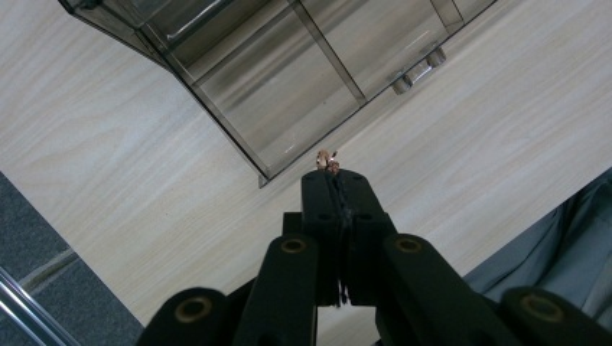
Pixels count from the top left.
> Now find how far pixel (254, 43) is from pixel (384, 103). Answer in inches.
3.9 inches.
> Guess how far pixel (384, 103) is from the lens. Answer in inches.
8.7 inches.
> Estimate the real-world distance between pixel (68, 300) and pixel (494, 131). Answer in inches.
40.3 inches.
> Find the distance between pixel (494, 131) and the camera. Answer in inches.
9.0 inches.
> From the camera, how far is pixel (254, 43)? Answer in inches.
8.3 inches.
